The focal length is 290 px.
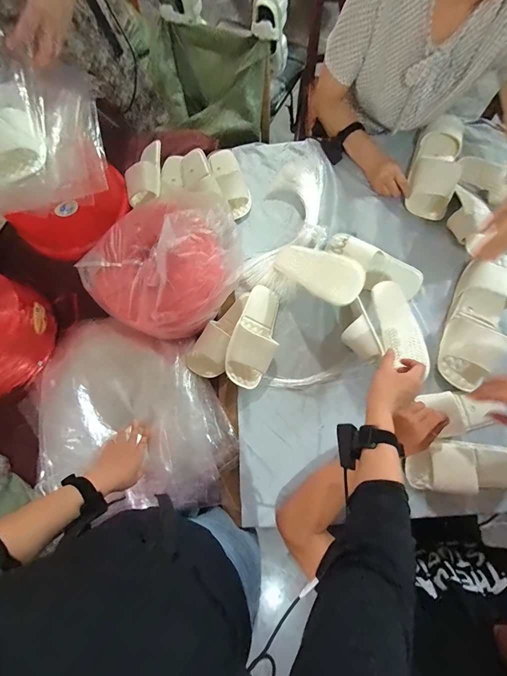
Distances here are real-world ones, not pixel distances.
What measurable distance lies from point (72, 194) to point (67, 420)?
44.2 cm

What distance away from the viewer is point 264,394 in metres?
0.66

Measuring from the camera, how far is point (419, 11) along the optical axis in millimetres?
568

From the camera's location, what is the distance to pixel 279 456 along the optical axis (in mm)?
642

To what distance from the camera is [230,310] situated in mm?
688

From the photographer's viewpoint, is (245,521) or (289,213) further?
(289,213)

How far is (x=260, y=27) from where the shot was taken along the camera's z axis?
33.13 inches

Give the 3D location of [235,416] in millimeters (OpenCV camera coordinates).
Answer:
(-41, 178, 647)

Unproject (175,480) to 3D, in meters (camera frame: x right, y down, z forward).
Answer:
(-0.157, 0.289, 0.580)

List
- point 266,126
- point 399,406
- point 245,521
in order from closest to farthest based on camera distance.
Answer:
point 399,406 → point 245,521 → point 266,126

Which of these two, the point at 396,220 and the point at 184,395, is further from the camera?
the point at 396,220

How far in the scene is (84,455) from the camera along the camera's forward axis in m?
0.59

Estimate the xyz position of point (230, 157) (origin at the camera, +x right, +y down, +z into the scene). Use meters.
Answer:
(-0.064, -0.497, 0.790)

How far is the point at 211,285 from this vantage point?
57.9 cm

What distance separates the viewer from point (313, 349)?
672 millimetres

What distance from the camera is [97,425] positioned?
0.61m

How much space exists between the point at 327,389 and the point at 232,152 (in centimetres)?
68.1

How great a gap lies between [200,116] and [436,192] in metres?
0.82

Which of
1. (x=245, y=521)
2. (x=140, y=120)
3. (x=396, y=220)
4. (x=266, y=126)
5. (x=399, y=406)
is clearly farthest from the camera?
(x=266, y=126)

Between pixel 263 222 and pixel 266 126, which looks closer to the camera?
pixel 263 222

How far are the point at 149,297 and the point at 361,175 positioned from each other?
63.5 centimetres

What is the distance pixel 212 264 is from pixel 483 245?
51.3 centimetres

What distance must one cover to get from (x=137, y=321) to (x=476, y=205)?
80.5 cm
